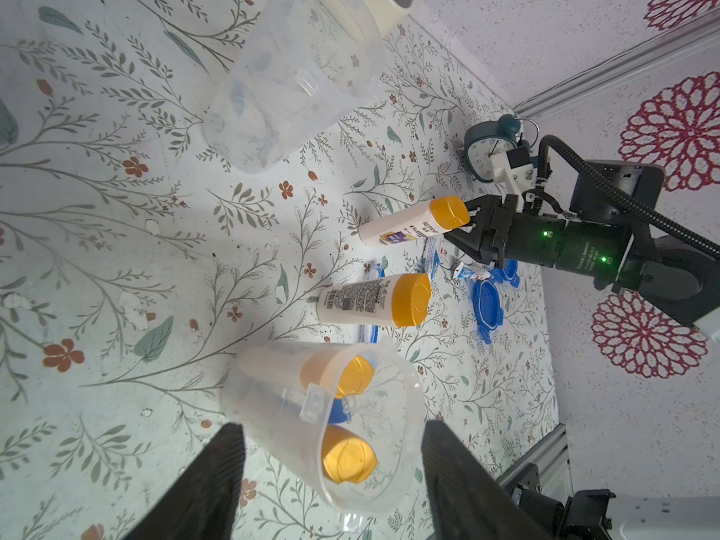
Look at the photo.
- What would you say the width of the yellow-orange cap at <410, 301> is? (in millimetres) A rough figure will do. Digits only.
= 27
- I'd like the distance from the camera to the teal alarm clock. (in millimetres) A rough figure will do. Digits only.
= 492
